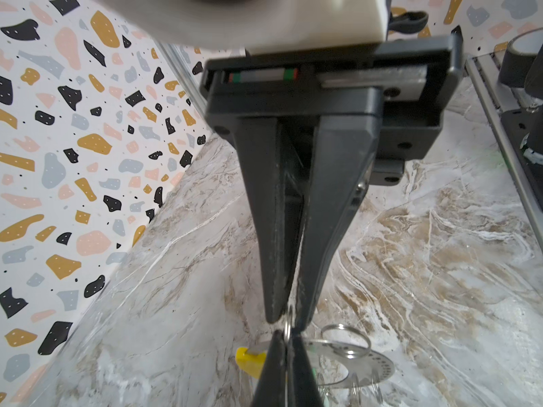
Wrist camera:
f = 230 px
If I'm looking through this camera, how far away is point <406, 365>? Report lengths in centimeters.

22.0 centimeters, roughly.

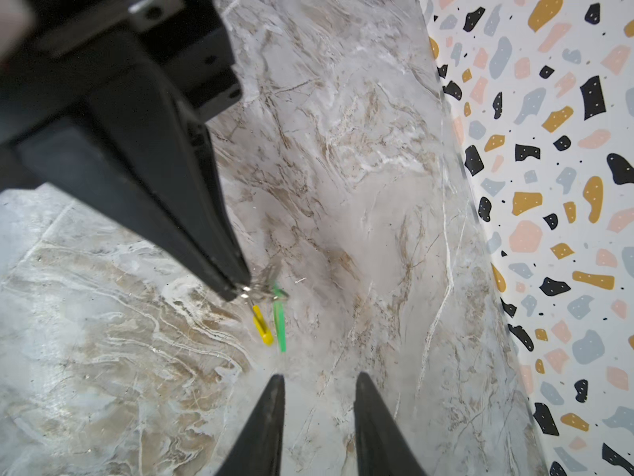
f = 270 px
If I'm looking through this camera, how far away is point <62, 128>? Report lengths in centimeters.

7.6 centimeters, roughly.

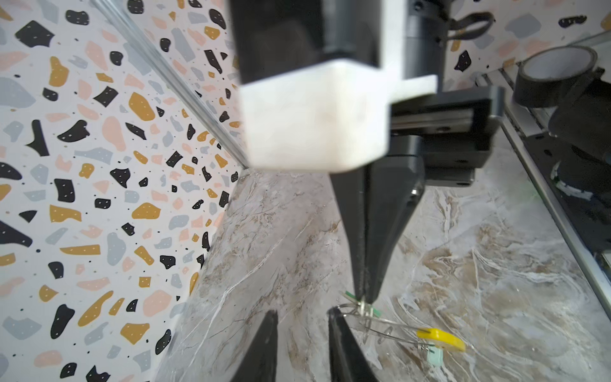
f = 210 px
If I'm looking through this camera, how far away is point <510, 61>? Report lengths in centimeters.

47.4 centimeters, roughly.

